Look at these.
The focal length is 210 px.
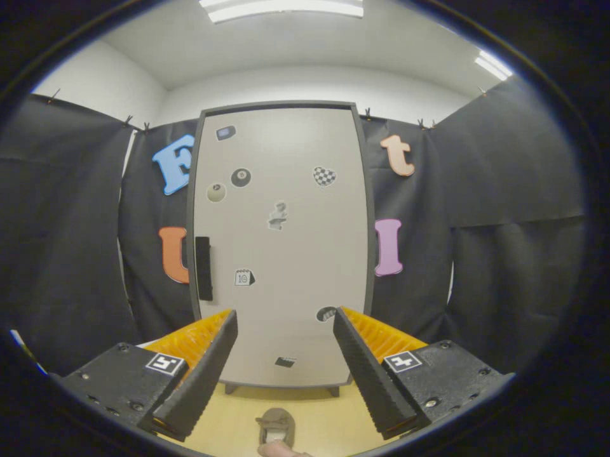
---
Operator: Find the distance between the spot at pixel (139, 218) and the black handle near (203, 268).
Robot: Roughly 935 millimetres
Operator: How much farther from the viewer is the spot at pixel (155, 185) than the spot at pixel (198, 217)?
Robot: Roughly 581 millimetres
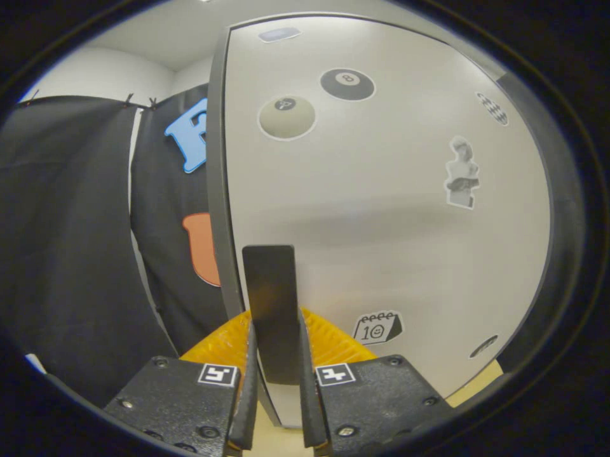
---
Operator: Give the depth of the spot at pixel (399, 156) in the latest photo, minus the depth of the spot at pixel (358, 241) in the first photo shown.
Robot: -274 millimetres
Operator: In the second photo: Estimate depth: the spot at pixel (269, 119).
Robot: Roughly 156 millimetres
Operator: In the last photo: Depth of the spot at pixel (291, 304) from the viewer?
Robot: Roughly 127 millimetres
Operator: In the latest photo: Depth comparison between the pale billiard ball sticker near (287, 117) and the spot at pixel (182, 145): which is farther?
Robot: The spot at pixel (182, 145)
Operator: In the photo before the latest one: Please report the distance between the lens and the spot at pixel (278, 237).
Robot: Roughly 410 millimetres
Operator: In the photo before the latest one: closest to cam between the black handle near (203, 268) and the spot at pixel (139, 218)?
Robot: The black handle near (203, 268)
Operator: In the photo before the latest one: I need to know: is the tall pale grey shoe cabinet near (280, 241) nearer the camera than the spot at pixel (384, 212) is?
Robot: Yes
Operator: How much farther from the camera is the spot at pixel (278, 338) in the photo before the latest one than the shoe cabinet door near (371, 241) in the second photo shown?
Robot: 252 millimetres
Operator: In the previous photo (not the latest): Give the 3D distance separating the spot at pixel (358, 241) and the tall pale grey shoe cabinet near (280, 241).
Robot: Roughly 161 millimetres
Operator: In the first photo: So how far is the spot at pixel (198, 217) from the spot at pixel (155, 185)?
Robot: Roughly 912 millimetres
